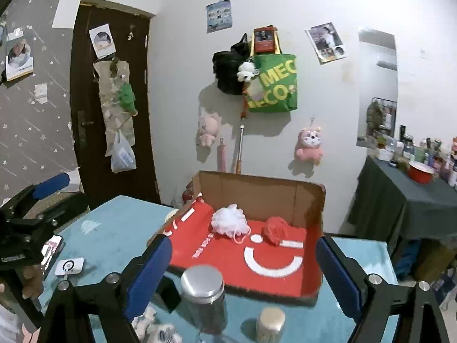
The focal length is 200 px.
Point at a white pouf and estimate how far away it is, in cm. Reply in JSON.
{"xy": [229, 219], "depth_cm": 48.1}
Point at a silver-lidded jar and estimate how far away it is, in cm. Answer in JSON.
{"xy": [204, 296], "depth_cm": 20.6}
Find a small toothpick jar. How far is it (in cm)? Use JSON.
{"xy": [270, 324], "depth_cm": 20.9}
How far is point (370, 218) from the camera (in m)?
0.97
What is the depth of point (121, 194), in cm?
144.0
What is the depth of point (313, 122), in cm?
123.7
